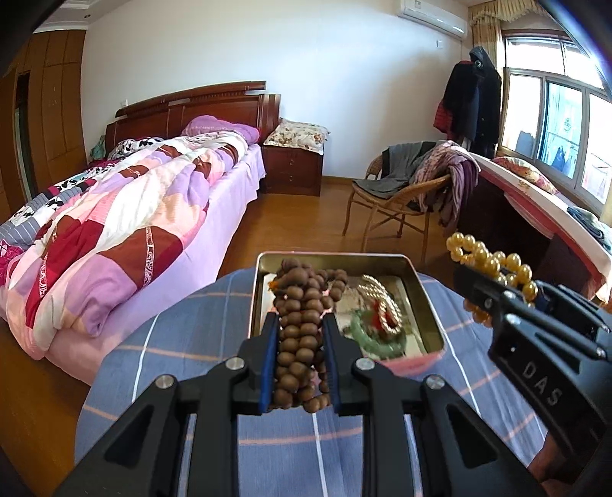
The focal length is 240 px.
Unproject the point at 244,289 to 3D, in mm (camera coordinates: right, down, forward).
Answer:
(-70, 39, 297)

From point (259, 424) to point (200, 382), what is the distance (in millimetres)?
150

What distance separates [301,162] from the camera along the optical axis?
1.866 meters

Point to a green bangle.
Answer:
(367,338)

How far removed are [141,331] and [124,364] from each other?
0.158ft

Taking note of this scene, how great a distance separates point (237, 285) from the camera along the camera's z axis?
0.301 metres

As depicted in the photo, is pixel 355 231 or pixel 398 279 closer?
pixel 398 279

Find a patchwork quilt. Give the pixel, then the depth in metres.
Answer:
(126,213), 0.580 metres

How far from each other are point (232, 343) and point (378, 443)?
22.2 cm

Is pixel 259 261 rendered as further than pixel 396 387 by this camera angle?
Yes

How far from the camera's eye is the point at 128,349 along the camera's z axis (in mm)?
202

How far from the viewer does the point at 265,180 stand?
198.2cm

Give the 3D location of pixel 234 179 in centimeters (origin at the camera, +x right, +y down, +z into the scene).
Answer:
(-34.8, -43.6, 118.2)

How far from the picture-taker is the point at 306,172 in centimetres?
192.4

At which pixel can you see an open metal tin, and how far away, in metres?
(425, 301), 0.243 metres

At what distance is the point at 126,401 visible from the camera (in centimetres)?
15.6

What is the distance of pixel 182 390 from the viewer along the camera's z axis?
0.065 metres

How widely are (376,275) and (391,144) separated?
2266 mm

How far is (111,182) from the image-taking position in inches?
28.14

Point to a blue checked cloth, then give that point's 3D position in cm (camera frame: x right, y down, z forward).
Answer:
(214, 344), at (-9.2, 9.2, 23.4)

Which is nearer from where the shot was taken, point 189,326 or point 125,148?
point 189,326
